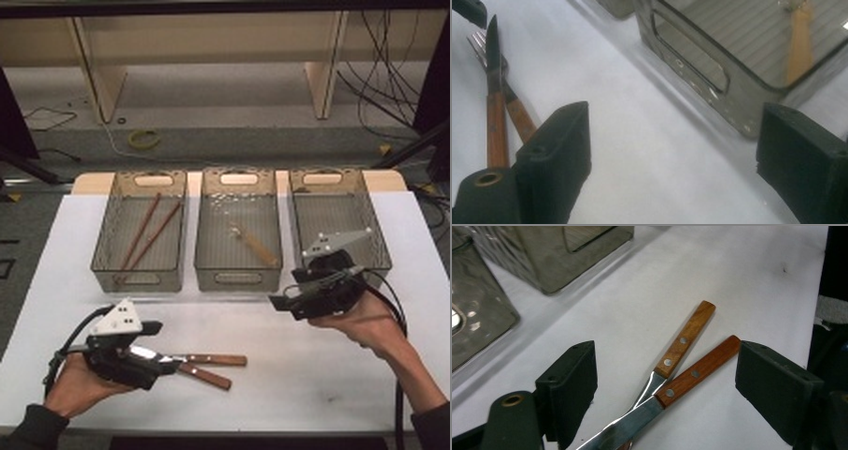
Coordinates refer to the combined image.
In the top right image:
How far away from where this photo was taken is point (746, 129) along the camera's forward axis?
0.207 m

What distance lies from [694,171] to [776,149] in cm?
12.7

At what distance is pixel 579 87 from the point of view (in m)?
0.261

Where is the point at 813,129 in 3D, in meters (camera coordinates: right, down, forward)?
(0.047, 0.005, 0.080)

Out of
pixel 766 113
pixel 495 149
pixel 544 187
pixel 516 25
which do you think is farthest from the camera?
pixel 516 25

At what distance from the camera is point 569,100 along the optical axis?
0.840ft

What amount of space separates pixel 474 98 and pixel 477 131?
0.038 m

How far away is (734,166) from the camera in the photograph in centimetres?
21.0

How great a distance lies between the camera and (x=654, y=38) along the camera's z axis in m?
0.243

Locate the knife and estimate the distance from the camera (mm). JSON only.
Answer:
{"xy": [493, 75], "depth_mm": 268}

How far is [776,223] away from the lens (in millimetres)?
189

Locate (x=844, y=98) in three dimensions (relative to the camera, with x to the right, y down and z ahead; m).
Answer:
(0.155, -0.012, 0.223)

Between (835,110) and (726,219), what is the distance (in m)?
0.121

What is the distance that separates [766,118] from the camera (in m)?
0.093

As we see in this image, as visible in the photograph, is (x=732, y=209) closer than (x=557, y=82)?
Yes

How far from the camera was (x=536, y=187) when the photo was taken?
6.4 cm

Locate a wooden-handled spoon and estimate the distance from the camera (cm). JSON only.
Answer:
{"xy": [799, 28], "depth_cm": 24.2}

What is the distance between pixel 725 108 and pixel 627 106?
0.084 metres

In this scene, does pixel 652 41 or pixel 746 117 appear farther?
pixel 652 41
